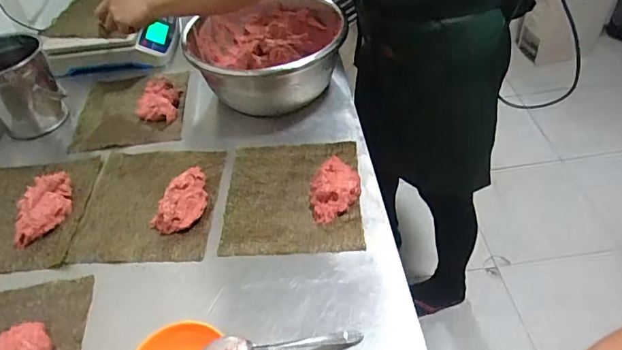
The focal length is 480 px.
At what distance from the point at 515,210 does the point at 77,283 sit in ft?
4.606

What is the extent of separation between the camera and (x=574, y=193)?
1.646m

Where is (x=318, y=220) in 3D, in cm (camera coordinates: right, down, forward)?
(0.9, 6.0, 63.3)

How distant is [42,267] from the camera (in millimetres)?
621

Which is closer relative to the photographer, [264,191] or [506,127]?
[264,191]

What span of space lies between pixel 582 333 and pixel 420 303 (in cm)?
44.1

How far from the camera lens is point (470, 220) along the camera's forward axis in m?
1.160

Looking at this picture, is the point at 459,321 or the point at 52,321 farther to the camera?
the point at 459,321

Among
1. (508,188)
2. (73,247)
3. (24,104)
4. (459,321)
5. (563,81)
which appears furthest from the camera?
(563,81)

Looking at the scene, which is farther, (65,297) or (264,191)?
(264,191)

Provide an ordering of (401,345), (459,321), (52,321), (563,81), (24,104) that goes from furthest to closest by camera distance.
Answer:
(563,81) > (459,321) > (24,104) > (52,321) > (401,345)

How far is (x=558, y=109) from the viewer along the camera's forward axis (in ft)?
6.128

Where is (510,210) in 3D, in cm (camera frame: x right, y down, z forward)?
(66.9, 11.8, 161.3)

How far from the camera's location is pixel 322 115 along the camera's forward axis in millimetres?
784

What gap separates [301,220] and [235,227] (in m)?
0.088

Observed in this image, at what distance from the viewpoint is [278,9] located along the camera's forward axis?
88.8cm

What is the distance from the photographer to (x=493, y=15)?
81.5cm

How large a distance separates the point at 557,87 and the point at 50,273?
207.3 centimetres

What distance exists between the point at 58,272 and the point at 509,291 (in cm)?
124.7

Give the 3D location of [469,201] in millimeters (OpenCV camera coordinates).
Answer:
(360, 60, 1093)

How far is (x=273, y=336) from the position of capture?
1.753 feet

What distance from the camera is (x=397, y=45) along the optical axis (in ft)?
2.925

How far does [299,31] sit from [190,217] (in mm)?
403
